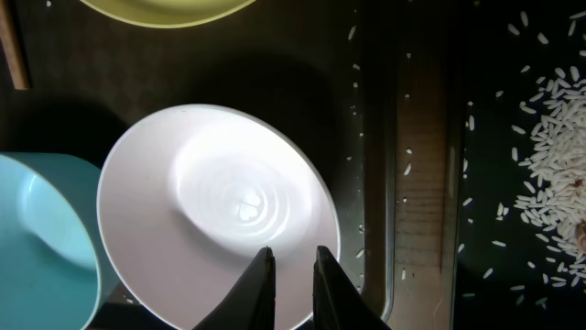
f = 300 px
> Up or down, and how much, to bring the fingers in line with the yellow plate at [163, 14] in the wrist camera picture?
78 millimeters up
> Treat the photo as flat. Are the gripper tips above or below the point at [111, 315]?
above
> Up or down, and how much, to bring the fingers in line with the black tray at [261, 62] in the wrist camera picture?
54 millimeters up
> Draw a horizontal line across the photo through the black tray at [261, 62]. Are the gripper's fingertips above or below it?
below
